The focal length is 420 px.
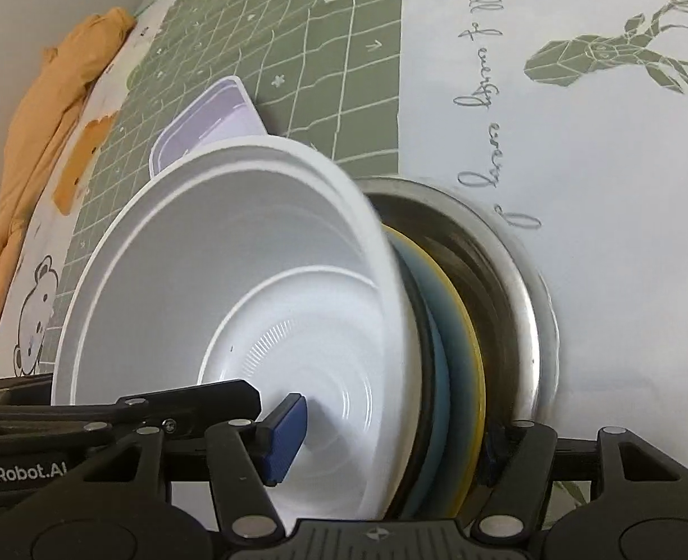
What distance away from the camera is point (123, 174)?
49.3 centimetres

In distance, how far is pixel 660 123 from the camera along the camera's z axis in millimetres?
173

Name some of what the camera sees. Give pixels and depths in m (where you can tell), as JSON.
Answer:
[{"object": "orange cloth", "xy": [46, 149], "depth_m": 0.785}, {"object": "steel bowl", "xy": [518, 262]}, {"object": "white rectangular tray", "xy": [209, 116], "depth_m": 0.371}]

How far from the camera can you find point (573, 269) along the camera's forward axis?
182 mm

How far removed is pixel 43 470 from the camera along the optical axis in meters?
0.076

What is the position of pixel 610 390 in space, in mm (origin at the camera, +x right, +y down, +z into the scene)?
(118, 48, 154)

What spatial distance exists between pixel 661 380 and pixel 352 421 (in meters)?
0.137

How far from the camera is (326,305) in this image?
0.148 m

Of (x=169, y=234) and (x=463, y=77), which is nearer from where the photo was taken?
(x=169, y=234)

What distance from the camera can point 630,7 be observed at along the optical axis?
201 millimetres

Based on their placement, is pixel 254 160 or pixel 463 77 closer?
pixel 254 160

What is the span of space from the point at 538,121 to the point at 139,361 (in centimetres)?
24.0

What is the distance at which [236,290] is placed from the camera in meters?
0.156

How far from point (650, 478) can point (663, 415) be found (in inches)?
4.36

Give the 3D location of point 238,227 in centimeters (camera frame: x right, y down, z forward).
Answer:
(-3.6, -1.8, 13.9)

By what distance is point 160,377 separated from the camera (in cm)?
15.6

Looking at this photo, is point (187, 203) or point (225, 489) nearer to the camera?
point (225, 489)

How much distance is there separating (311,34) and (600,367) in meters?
0.381
